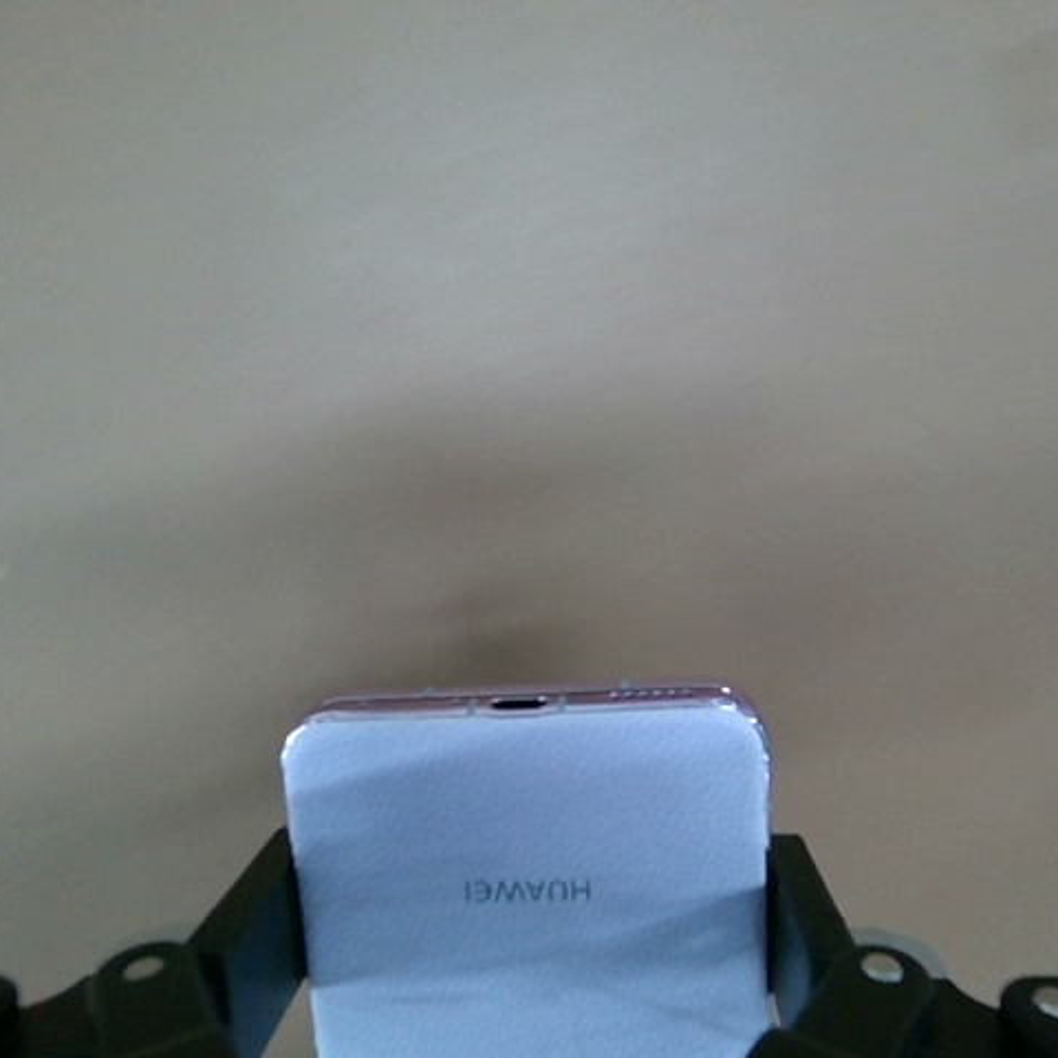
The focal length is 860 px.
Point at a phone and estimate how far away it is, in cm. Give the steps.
Pixel: (530, 860)
Endpoints: (299, 873), (766, 869)
Size in pixels = √((766 − 299)² + (873 − 869)²) = 467 px
True size ≈ 7.2 cm
Depth = focal length × true size ÷ size in pixels = 860 × 7.2 ÷ 467 = 13.3 cm
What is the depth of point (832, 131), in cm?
23.3
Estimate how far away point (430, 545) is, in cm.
24.3
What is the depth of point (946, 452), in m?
0.26
